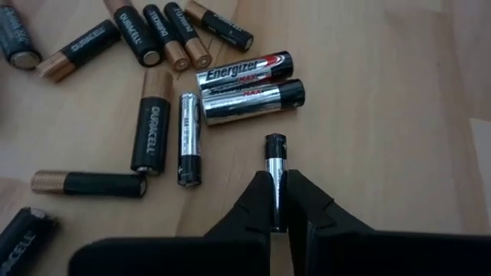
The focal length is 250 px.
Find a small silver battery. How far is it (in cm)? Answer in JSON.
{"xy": [235, 104], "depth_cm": 11.3}
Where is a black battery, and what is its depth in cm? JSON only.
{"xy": [28, 232], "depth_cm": 8.7}
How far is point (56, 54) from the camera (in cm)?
11.9
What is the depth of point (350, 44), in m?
0.147
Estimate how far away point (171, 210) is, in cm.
10.3
